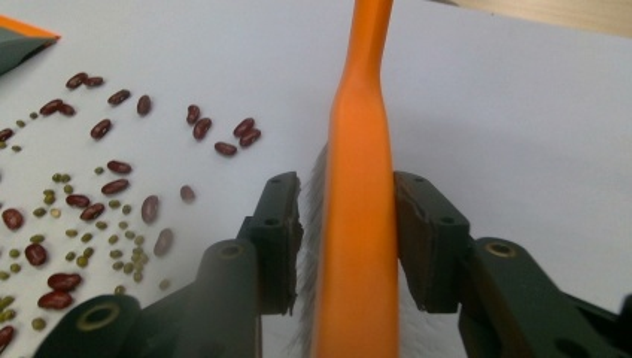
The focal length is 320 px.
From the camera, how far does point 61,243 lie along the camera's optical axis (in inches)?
6.86

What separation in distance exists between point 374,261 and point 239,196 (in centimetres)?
11.9

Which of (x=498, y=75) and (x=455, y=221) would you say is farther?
(x=498, y=75)

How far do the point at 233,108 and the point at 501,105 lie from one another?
17.5 cm

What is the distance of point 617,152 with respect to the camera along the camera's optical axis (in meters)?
0.18

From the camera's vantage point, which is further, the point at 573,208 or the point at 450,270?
the point at 573,208

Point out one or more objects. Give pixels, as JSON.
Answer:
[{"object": "orange handle", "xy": [358, 149]}]

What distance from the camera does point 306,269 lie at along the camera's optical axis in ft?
0.52

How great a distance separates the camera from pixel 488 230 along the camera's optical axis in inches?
6.41

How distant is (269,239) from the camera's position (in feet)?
0.24

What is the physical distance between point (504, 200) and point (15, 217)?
271mm

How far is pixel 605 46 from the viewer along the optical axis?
227 millimetres

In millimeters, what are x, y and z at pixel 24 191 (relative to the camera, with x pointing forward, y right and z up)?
(195, -176, -8)

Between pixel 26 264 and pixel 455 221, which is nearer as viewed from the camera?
pixel 455 221

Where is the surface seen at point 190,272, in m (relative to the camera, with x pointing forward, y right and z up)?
(0.162, -0.062, -0.047)

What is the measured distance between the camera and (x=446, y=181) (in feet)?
0.59

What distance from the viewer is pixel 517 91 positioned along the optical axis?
21.0cm

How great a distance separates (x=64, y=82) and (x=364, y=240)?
277 mm
